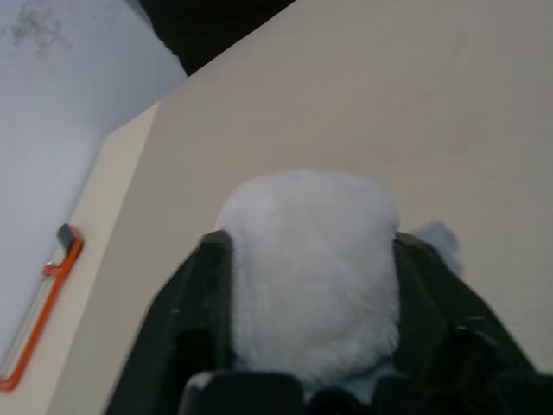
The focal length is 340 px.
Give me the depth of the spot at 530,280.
I'd estimate 0.155m.

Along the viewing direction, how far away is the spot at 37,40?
Roughly 0.700m from the viewpoint.

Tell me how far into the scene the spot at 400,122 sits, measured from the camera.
The camera is 0.250m from the spot at 400,122.

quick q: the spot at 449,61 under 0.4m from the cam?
Yes

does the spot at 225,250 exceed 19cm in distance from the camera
No

